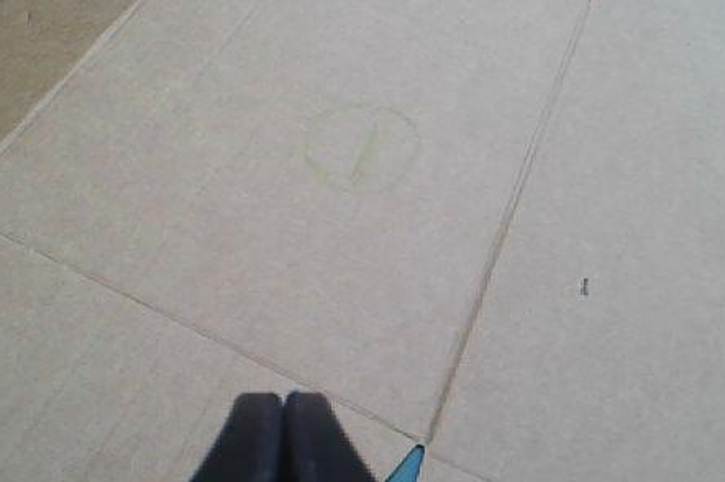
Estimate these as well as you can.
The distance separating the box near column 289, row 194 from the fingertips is 8.3 inches.
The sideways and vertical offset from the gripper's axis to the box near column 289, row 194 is 0.2 inches to the right and 1.0 inches down.
